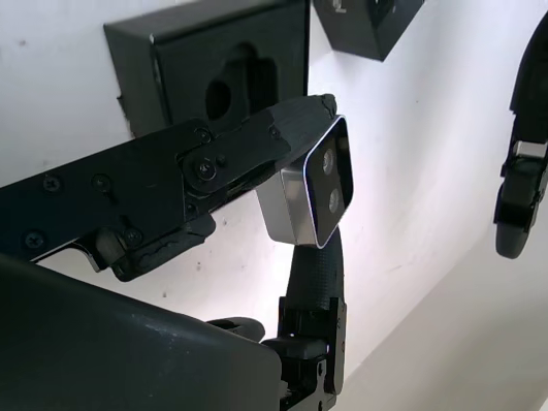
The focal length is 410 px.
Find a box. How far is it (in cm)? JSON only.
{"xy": [212, 72], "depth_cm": 17.0}
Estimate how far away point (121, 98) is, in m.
0.19
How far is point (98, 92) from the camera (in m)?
0.18
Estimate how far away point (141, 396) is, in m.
0.07
